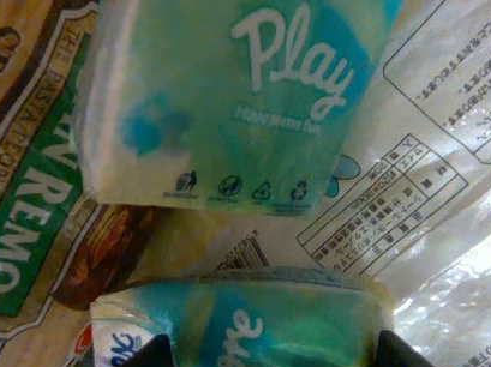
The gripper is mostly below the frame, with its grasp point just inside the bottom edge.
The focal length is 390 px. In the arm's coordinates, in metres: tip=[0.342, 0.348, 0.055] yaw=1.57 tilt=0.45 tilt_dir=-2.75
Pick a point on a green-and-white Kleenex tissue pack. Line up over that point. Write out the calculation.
Green-and-white Kleenex tissue pack: at (274, 353)
Spot straight below the gripper: (274, 354)
Error right in the image ≈ 0.003 m
Error up in the image ≈ 0.006 m
Image right, in the arm's axes = (cos(yaw), sin(yaw)) = (cos(1.57), sin(1.57)) = (0.001, 1.000)
Image up, in the arm's axes = (-sin(yaw), cos(yaw)) = (-1.000, 0.001)
Move = error right · image right + error up · image up = 0.003 · (0.001, 1.000) + 0.006 · (-1.000, 0.001) = (-0.006, 0.003) m
Goal = tip + move = (0.342, 0.348) + (-0.006, 0.003) = (0.336, 0.351) m
Distance to move = √((-0.006)² + 0.003²) = 0.007 m
Lined up before the move (within 0.02 m)? 0.007 < 0.02, so yes
